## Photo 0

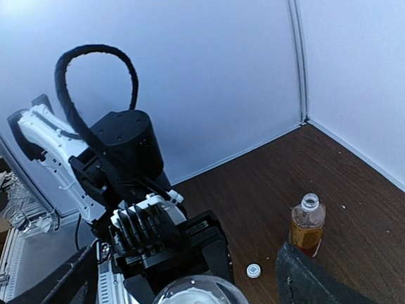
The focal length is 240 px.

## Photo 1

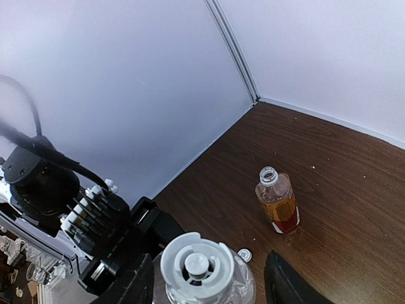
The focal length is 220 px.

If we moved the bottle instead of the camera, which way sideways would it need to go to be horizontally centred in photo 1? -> left
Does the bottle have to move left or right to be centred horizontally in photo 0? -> left
